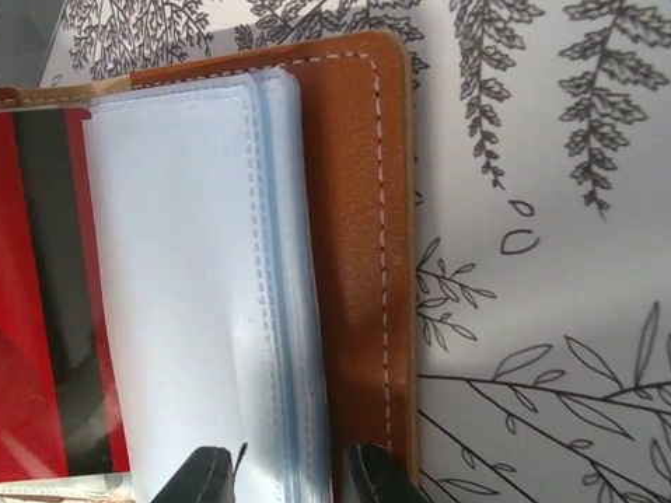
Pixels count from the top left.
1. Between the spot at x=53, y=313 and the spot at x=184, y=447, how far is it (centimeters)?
approx. 4.1 cm
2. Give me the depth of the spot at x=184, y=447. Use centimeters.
approx. 11.7 cm
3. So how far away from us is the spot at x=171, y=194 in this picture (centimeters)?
approx. 10.2 cm
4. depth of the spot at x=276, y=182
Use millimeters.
approx. 87 mm
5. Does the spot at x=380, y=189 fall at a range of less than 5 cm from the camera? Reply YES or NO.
NO
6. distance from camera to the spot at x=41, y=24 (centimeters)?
approx. 14.1 cm
